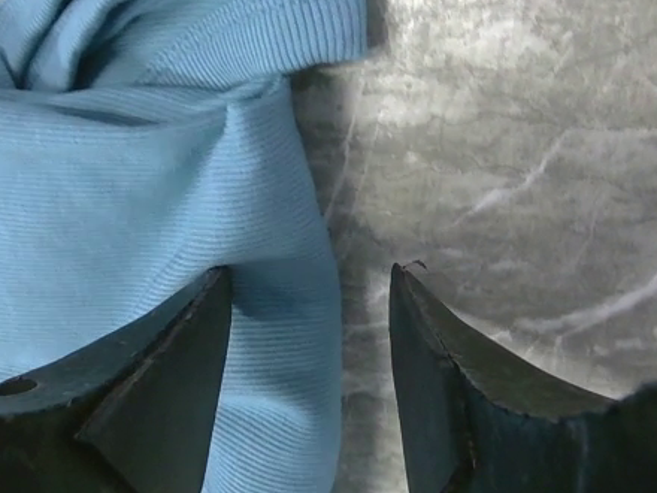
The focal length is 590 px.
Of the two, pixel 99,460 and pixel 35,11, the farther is pixel 35,11.
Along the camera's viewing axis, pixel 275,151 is 0.137 meters out.
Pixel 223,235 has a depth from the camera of 0.141 meters.
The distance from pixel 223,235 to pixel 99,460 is 0.077 meters.
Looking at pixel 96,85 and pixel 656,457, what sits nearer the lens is pixel 656,457.
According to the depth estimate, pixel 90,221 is 0.156 meters from the camera.
